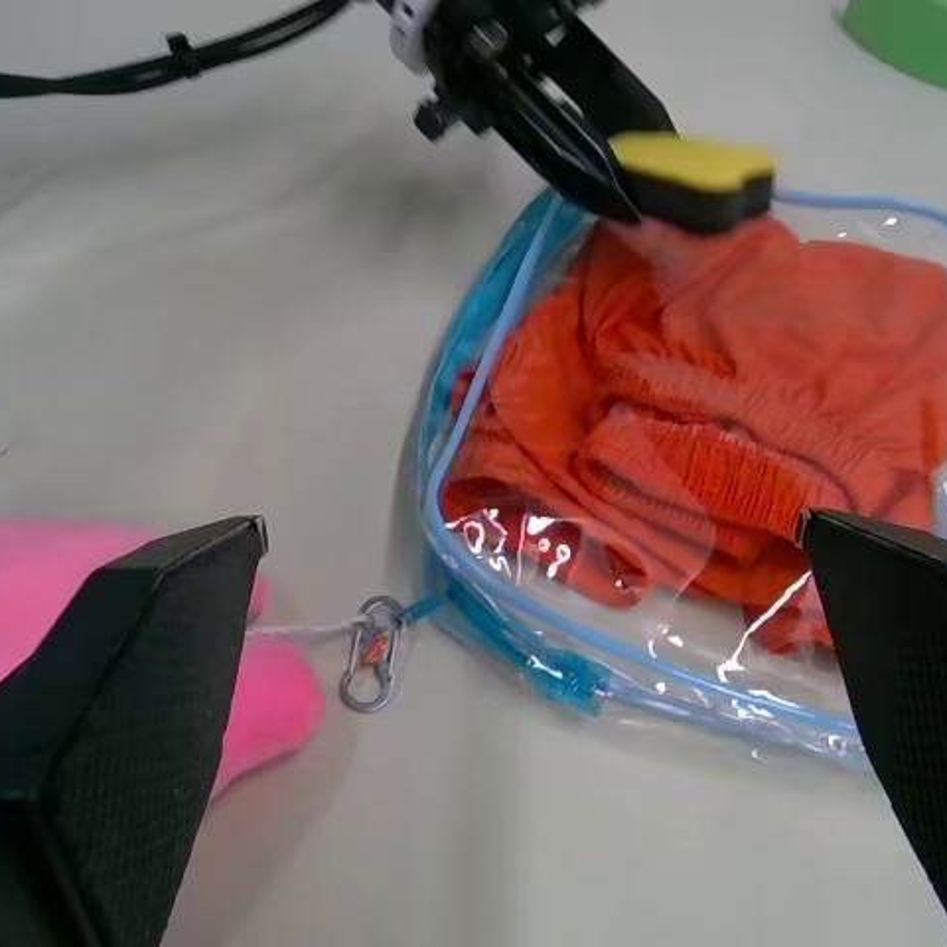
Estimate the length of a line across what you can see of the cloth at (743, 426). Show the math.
Physical size ≈ 15.5 cm
Edges: (498, 359), (930, 477)
Size in the image = √((930 - 498)² + (477 - 359)²) = 448 px
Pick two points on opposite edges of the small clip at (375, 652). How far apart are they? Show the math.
Physical size ≈ 3.4 cm
Edges: (360, 711), (389, 599)
Size in the image = √((389 - 360)² + (711 - 599)²) = 116 px
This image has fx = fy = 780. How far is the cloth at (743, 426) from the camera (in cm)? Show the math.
Depth = focal length × physical size / size in the image = 780 × 15.5 / 448 = 27.0 cm
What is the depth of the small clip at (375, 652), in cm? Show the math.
Depth = focal length × physical size / size in the image = 780 × 3.4 / 116 = 22.9 cm
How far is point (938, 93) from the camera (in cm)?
61.0
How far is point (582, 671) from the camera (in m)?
0.230
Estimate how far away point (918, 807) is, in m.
0.075
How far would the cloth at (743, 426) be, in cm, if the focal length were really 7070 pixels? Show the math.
Depth = focal length × physical size / size in the image = 7070 × 15.5 / 448 = 244.6 cm
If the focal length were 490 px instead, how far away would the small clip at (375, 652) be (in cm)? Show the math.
Depth = focal length × physical size / size in the image = 490 × 3.4 / 116 = 14.4 cm
